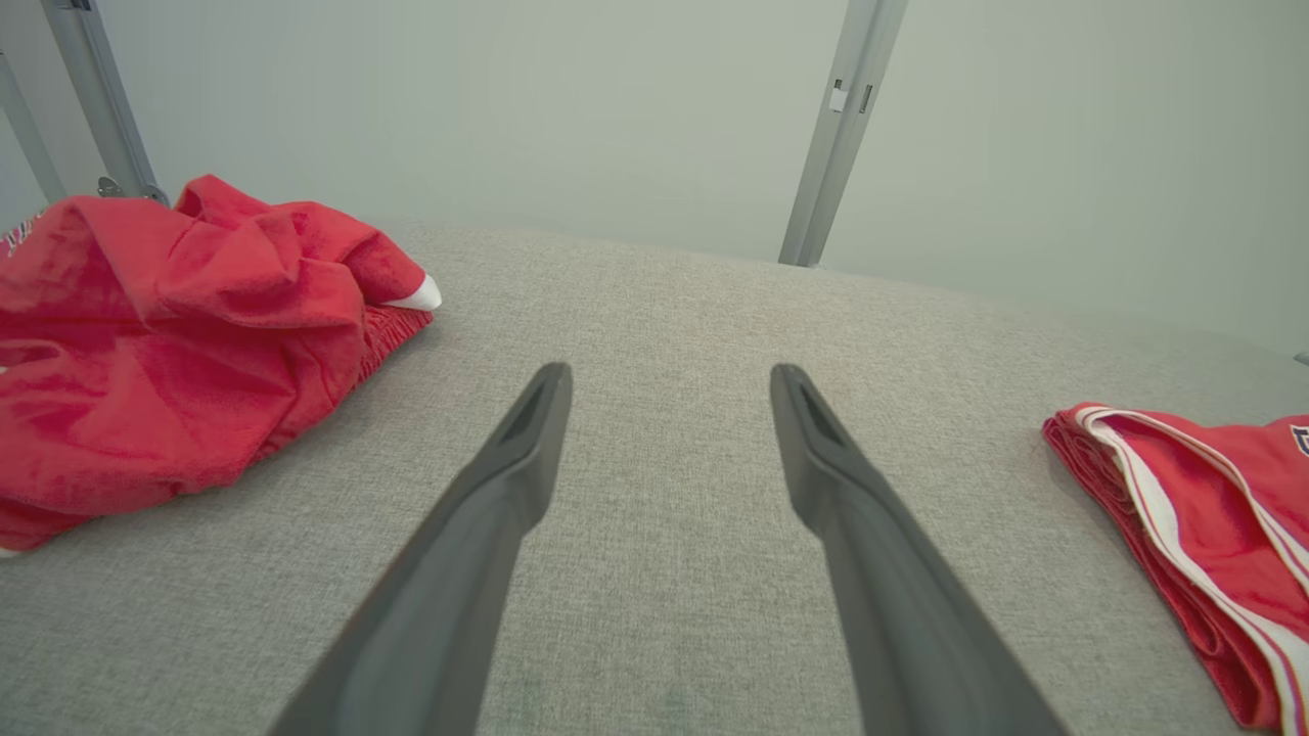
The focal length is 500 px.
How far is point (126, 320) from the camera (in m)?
0.19
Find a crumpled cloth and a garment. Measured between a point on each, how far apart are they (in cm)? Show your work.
Crumpled cloth: pixel (174, 337), depth: about 16.9 cm
Garment: pixel (1208, 520), depth: about 21.9 cm
Difference in the image plane: about 43.5 cm
Depth difference = 21.9 - 16.9 = 5.0 cm
Total distance = sqrt(difference in the image plane^2 + depth difference^2) = sqrt(43.5^2 + 5.0^2) = 43.8 cm
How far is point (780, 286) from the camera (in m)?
0.41
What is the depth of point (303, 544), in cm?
18.4
